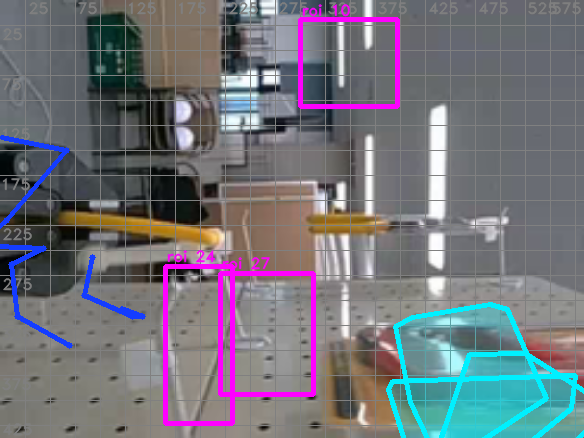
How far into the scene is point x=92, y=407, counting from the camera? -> About 0.24 m from the camera.
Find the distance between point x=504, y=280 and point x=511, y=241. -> Somewhere around 1.80 m.
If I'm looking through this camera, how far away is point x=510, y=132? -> I'd estimate 2.10 m.
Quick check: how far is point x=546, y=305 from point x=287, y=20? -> It comes to 5.31 m.
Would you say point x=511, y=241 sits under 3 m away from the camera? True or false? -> True.
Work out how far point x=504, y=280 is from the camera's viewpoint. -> About 0.52 m from the camera.
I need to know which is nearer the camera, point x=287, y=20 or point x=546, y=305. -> It looks like point x=546, y=305 is nearer.
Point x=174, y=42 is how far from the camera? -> Roughly 3.32 m from the viewpoint.
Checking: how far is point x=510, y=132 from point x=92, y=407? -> Straight line: 2.32 m.
